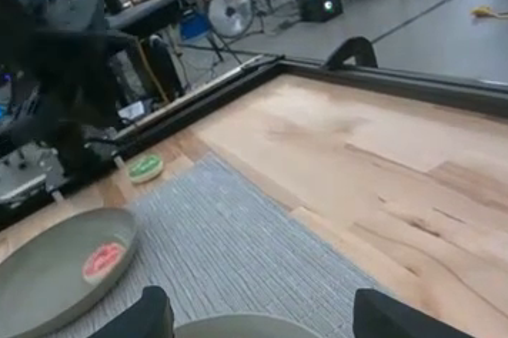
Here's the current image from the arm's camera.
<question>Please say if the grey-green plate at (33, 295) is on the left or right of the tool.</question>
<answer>left</answer>
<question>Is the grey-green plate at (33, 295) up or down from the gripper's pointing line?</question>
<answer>down</answer>
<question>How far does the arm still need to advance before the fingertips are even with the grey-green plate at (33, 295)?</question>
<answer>approx. 32.3cm</answer>
